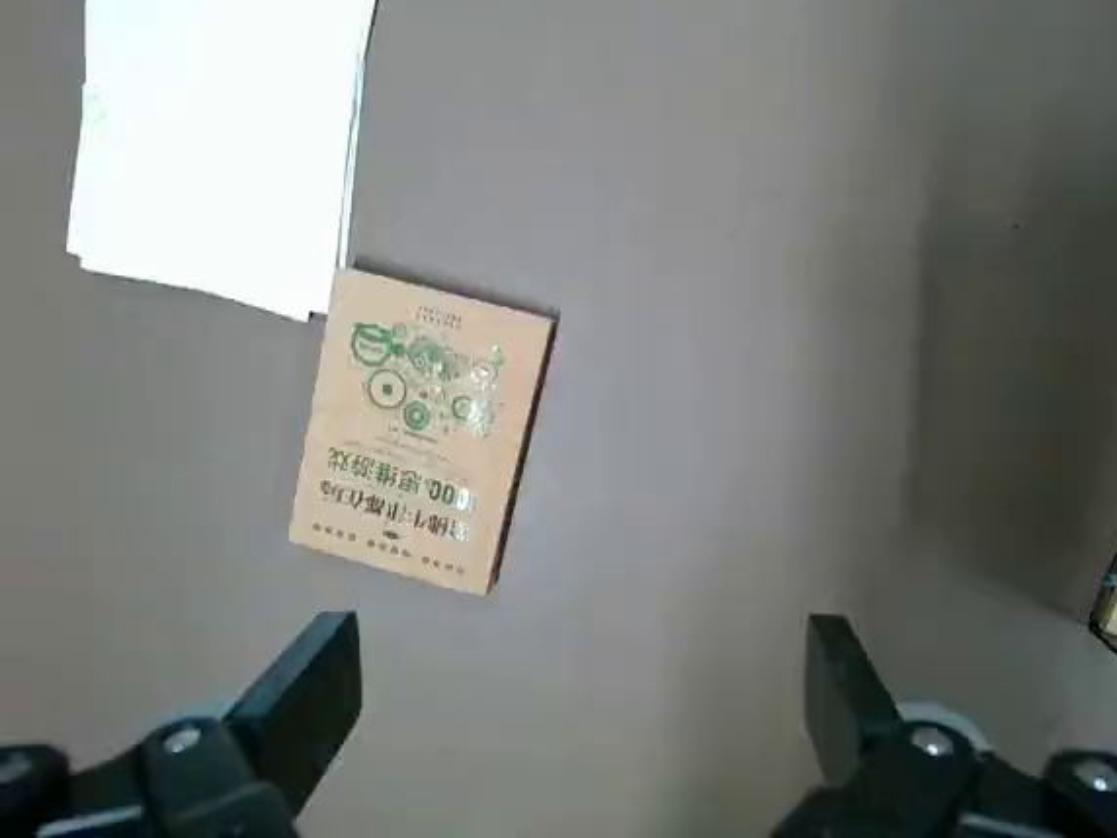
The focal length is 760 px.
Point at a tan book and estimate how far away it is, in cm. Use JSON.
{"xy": [426, 377], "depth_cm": 58.7}
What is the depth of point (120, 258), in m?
0.611
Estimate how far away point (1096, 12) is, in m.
0.521
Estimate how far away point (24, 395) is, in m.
0.638
